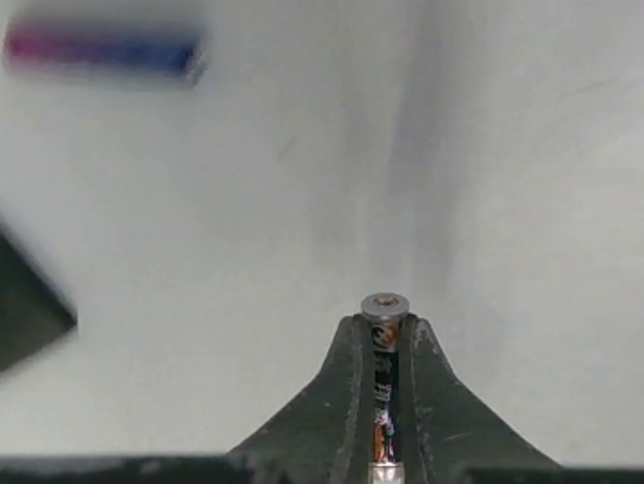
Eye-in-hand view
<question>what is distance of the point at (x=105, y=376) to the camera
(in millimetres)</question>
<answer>199</answer>
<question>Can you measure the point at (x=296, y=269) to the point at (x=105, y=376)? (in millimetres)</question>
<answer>65</answer>
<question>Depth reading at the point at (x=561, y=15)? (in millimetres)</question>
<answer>142</answer>
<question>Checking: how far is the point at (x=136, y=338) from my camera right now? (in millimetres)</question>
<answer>193</answer>
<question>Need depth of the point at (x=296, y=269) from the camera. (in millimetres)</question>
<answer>176</answer>
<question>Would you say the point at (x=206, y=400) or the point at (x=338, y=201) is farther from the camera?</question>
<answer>point at (x=206, y=400)</answer>
